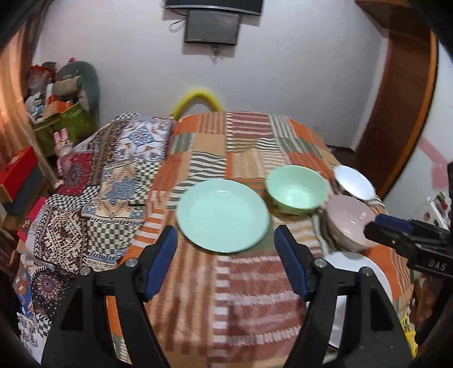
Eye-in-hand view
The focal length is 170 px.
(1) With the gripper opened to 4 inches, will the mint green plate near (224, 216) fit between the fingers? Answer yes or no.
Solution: no
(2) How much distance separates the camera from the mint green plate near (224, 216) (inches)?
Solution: 14.0
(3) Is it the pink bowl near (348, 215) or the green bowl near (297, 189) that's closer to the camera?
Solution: pink bowl
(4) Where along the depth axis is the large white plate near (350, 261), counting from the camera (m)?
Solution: 0.247
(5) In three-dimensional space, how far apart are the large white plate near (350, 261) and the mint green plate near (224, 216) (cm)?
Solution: 27.7
